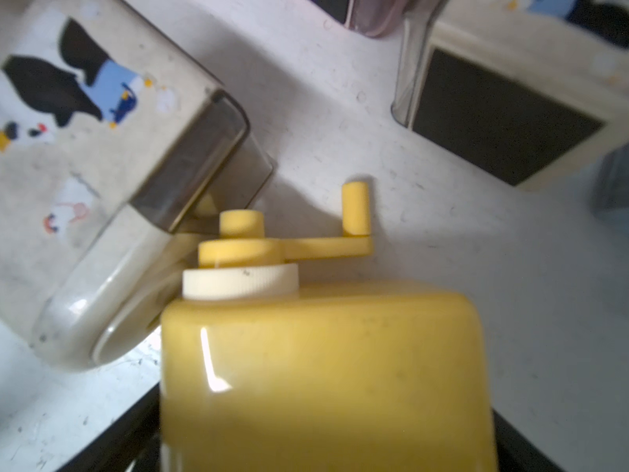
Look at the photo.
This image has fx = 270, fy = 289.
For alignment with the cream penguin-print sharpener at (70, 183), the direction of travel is left.
